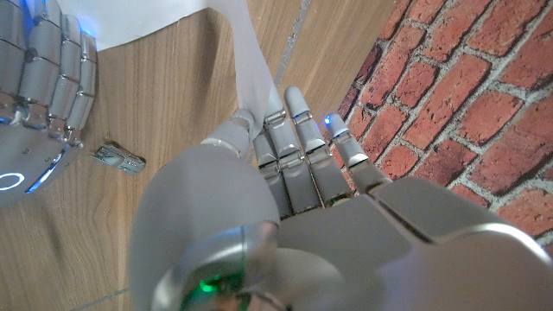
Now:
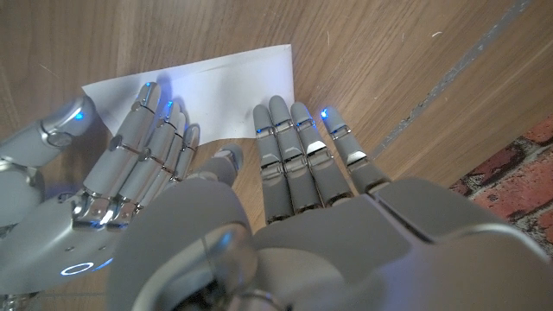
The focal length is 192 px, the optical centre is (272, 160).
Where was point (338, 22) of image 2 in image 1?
out of view
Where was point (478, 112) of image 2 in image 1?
[342, 21]
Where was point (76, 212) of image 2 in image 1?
out of view
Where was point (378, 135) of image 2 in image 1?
[275, 55]
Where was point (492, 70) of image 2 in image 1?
out of view
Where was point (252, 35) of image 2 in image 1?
out of view
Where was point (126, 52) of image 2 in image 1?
out of view
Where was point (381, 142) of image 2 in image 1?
[280, 61]
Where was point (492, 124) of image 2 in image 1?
[355, 30]
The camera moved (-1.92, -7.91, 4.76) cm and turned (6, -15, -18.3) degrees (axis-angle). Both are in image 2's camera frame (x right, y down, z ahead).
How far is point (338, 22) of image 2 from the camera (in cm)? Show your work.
Match in image 1: out of view, so can't triangulate
Estimated depth ≈ 19.5 cm
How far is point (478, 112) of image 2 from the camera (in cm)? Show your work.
Match in image 1: (342, 21)
Lens distortion: small, but non-square pixels can throw off triangulation
Estimated depth ≈ 31.0 cm
